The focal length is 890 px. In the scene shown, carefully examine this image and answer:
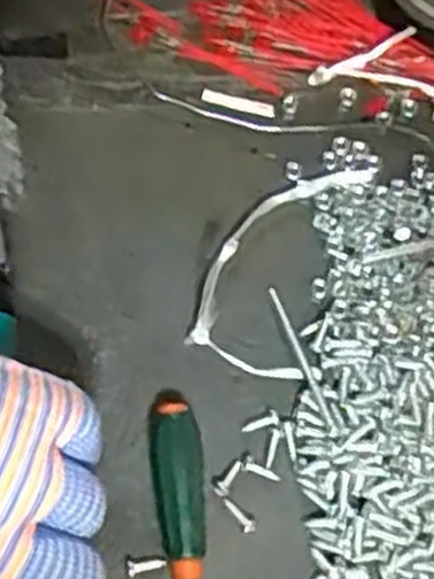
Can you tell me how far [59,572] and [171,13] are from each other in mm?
230

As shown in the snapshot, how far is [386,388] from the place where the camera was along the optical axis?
312 millimetres

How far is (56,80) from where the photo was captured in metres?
0.351

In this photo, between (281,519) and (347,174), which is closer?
(281,519)

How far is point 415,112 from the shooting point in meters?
0.355

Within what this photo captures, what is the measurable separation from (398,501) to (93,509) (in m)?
0.108

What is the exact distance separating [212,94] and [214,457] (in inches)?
5.59

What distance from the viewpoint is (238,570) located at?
0.966 ft

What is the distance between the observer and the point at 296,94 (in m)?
0.353

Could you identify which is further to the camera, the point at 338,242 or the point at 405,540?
the point at 338,242

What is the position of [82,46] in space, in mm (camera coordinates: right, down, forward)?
(-55, -99, 362)

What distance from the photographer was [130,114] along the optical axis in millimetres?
349

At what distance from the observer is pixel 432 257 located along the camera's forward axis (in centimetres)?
33.2

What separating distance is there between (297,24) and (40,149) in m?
0.117

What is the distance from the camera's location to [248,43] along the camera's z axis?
0.363 meters

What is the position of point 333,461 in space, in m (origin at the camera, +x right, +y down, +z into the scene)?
(0.040, 0.059, 0.306)

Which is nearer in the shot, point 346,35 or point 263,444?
point 263,444

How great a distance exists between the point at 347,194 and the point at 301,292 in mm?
43

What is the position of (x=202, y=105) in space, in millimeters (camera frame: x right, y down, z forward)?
(-6, -72, 349)

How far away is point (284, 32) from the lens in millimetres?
363

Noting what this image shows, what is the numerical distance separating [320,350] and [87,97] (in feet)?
0.445
